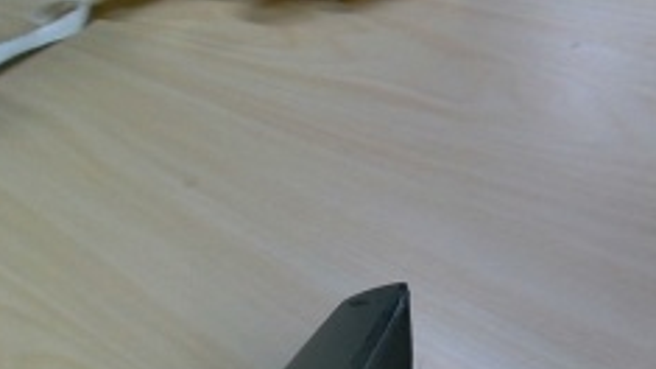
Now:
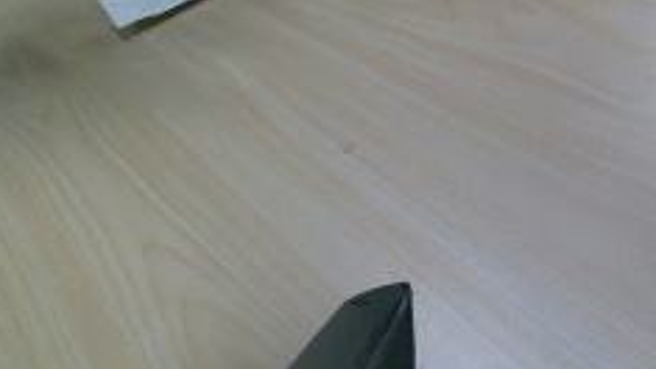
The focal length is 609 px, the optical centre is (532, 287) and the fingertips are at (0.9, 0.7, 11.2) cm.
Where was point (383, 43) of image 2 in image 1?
[223, 76]
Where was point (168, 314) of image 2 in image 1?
out of view
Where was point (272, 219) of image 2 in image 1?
[115, 262]
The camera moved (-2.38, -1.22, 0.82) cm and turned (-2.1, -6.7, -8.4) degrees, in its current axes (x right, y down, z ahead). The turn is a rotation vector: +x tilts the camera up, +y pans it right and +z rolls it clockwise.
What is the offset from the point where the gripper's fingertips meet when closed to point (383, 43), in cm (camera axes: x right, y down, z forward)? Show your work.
Match in image 1: (223, 76)
Lens distortion: small
With the camera's turn undone = (223, 76) rotated by (2.1, 6.7, 8.4) degrees = (338, 25)
Disparity in x = 338 − 383 = -45 px
Pixels from centre = 338 − 532 = -194 px
Depth = (focal length × move right − pixels from centre × move ahead) ÷ disparity = (609 × (-2.38) − (-194) × 0.82) ÷ (-45) = (-1449.42 − (-159.08)) ÷ (-45) = -1290.34 ÷ (-45) = 28.7 cm
Right of the camera = (x − centre x) × depth ÷ focal length = (383 − 532) × 28.7 ÷ 609 = -7.0 cm
Down from the camera = (y − centre y) × depth ÷ focal length = (43 − 287) × 28.7 ÷ 609 = -11.5 cm
Offset = (right, down, depth) − fingertips = (-7.0, -11.5, 28.7) − (0.9, 0.7, 11.2) = (-7.9, -12.2, 17.5) cm
Between the fingers? no
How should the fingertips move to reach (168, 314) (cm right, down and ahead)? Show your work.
Match in image 1: out of view, so can't triangulate
Depth by eye ≈ 20.0 cm
Right of the camera = (x − centre x) × depth ÷ focal length = (168 − 532) × 20.0 ÷ 609 = -12.0 cm
Down from the camera = (y − centre y) × depth ÷ focal length = (314 − 287) × 20.0 ÷ 609 = 0.9 cm
Offset = (right, down, depth) − fingertips = (-12.0, 0.9, 20.0) − (0.9, 0.7, 11.2) = (-12.9, 0.2, 8.8) cm
Between the fingers? no
